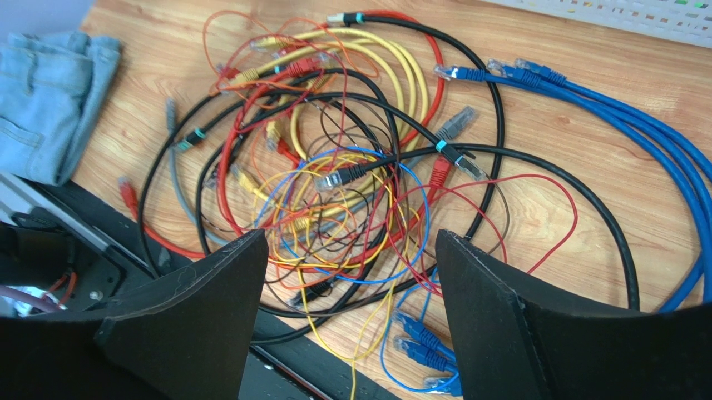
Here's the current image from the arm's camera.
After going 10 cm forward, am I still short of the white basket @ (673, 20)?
Yes
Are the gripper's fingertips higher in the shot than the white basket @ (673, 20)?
No
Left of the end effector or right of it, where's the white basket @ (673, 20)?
Right
